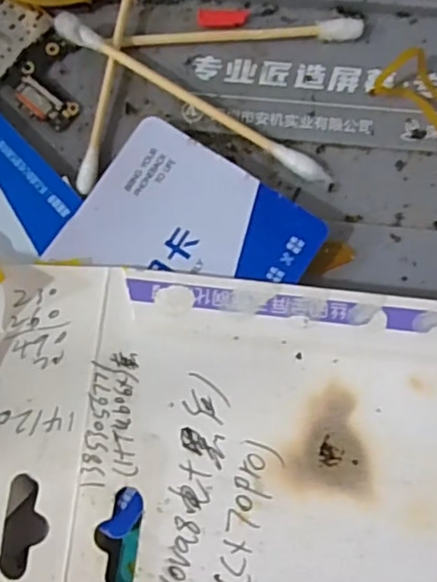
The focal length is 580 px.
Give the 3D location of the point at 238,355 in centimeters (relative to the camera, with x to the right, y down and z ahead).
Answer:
(0.5, 1.5, 13.3)

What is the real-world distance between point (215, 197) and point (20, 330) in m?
0.055

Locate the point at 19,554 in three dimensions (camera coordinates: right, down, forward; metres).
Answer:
(-0.044, 0.058, 0.125)

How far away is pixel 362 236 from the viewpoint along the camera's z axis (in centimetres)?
14.6

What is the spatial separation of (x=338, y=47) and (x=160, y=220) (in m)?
0.066

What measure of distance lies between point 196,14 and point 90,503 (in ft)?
0.409

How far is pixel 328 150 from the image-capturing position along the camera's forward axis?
15.1cm

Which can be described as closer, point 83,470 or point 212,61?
point 83,470

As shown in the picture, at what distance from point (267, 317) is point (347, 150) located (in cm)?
5.1

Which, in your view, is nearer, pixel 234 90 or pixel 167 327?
pixel 167 327

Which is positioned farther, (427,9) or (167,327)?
(427,9)

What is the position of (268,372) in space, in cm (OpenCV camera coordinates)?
(1.1, 1.9, 13.2)

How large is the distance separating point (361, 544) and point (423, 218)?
0.079m

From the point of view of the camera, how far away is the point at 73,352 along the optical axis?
0.133m

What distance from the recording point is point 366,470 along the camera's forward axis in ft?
0.419

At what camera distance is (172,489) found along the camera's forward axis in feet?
0.415

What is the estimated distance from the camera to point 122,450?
12.8 centimetres

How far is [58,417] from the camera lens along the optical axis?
0.130 m

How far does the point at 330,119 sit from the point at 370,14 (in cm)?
3.0

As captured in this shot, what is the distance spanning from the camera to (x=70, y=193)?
0.470 feet

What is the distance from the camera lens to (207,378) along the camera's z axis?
132 mm
